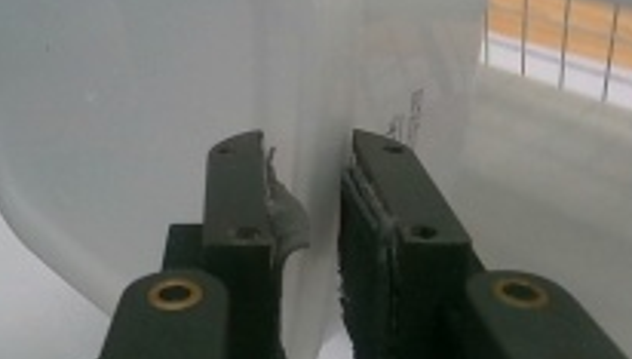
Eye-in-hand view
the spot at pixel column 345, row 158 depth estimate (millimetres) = 114
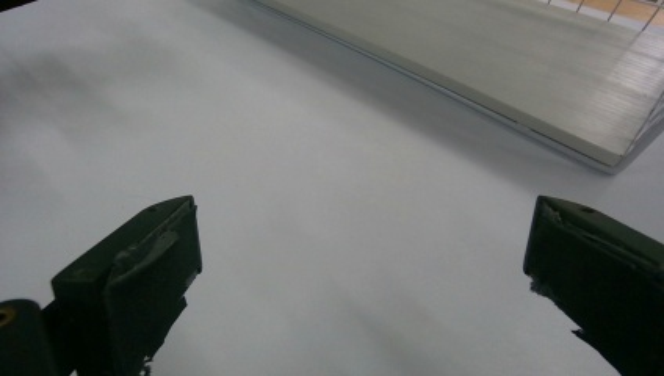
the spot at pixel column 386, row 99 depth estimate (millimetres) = 262
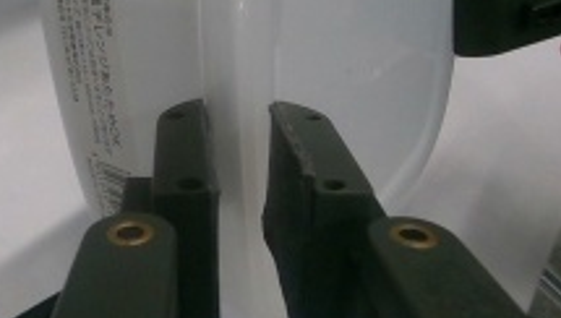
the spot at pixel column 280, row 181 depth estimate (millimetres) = 101
